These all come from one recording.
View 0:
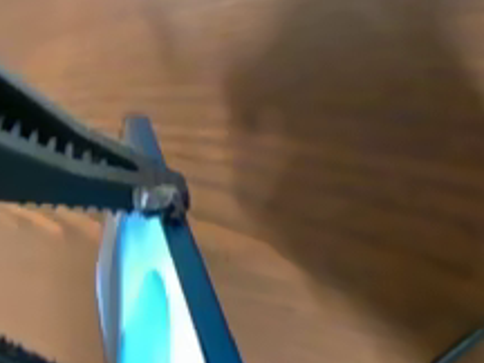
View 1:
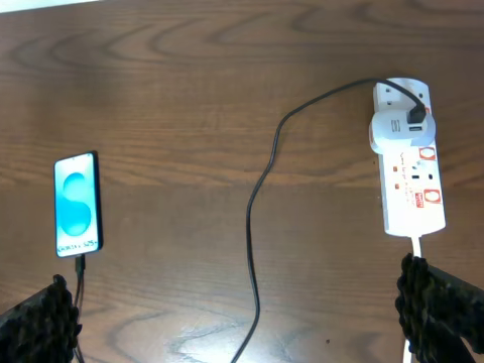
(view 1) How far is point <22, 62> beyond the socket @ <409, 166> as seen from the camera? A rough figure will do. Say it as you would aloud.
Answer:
Seventeen centimetres
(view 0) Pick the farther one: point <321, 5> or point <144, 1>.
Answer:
Point <144, 1>
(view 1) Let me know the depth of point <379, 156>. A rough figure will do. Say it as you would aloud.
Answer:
Forty-four centimetres
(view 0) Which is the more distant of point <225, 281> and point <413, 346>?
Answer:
Point <225, 281>
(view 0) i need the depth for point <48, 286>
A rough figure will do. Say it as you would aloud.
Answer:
Forty-six centimetres
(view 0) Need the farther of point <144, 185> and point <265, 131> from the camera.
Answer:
Point <265, 131>
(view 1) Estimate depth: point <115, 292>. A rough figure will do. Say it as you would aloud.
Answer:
Forty-six centimetres
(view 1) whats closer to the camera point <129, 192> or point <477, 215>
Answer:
Point <477, 215>
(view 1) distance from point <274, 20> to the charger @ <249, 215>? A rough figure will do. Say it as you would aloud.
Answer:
Thirty-one centimetres
